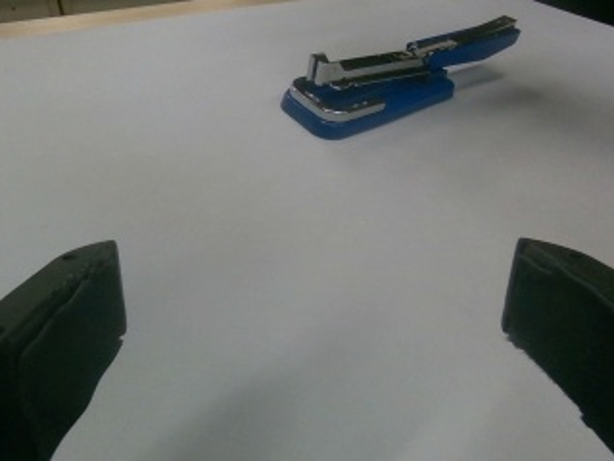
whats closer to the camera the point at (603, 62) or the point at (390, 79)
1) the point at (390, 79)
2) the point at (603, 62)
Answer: 1
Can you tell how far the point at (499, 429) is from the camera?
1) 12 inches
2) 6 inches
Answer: 2
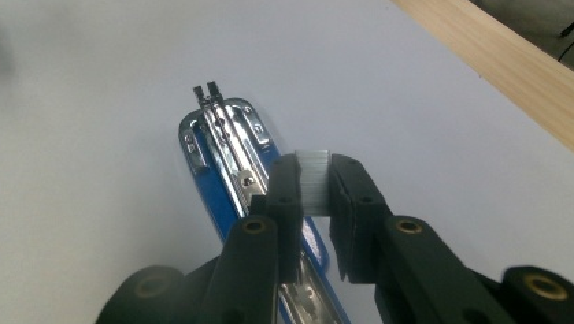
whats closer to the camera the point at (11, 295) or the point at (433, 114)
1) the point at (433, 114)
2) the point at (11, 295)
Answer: 2
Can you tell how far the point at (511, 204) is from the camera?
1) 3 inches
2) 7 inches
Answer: 2
